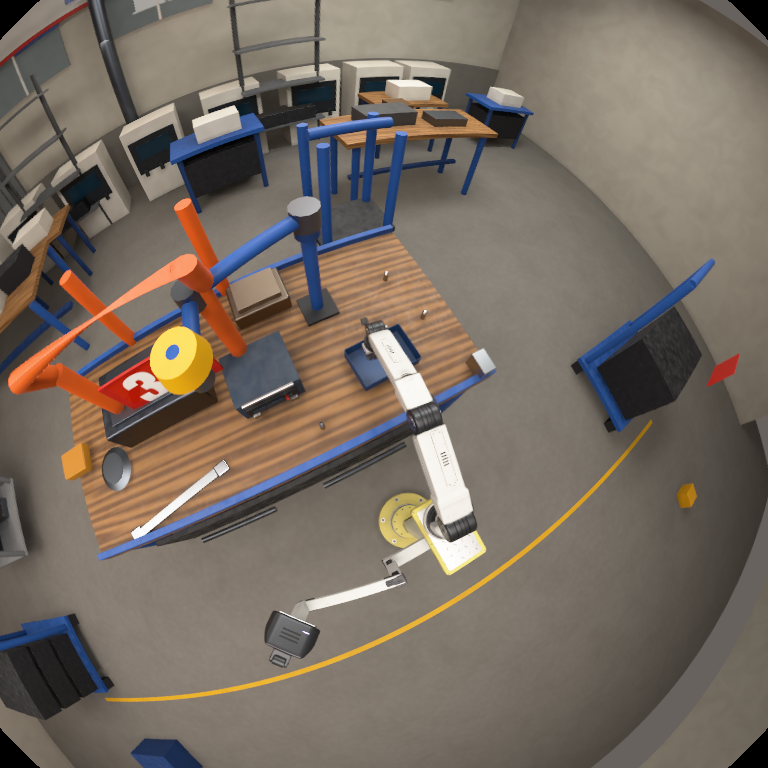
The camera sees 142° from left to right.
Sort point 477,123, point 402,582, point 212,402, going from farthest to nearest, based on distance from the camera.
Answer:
point 477,123
point 212,402
point 402,582

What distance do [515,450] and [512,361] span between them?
2.320 ft

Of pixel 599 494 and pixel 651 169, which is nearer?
pixel 599 494

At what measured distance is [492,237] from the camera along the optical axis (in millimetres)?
2803

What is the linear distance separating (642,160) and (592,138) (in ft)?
3.050

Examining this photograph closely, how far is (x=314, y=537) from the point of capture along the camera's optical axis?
69.39 inches

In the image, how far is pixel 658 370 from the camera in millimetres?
1582

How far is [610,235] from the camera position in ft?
10.641

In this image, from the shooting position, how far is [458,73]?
3407 mm

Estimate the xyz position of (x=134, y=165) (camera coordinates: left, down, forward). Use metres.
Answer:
(2.890, -2.531, 2.118)

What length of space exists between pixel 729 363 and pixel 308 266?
9.389ft

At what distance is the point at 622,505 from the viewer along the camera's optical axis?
199.3 centimetres

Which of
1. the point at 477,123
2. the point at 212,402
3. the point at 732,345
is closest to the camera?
the point at 212,402

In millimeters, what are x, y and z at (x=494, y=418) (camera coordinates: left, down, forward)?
(-801, 250, 2148)

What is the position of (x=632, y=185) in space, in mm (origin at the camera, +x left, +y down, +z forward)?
(-3759, -3003, 2934)

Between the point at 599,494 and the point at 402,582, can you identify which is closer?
the point at 402,582

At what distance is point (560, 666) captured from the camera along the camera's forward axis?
148.1cm

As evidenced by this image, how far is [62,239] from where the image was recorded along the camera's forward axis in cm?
165.5

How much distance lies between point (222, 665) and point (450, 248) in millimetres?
3926

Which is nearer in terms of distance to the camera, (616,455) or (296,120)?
(616,455)

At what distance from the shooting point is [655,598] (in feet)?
5.507

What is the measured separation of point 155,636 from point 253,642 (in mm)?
851

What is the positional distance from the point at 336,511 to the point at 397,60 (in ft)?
18.050
